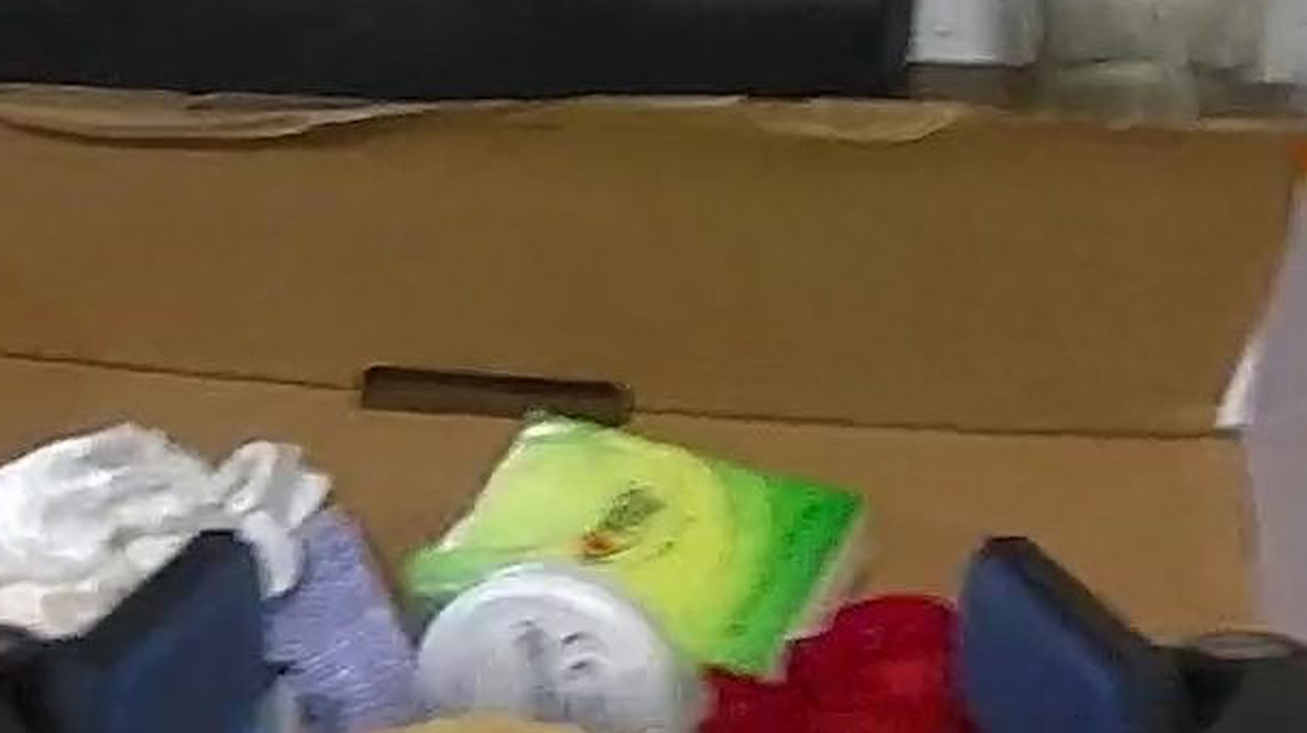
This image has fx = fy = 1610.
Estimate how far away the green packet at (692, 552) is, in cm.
27.7
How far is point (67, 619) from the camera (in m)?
0.220
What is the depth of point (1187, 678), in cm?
9.5
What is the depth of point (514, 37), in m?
0.392
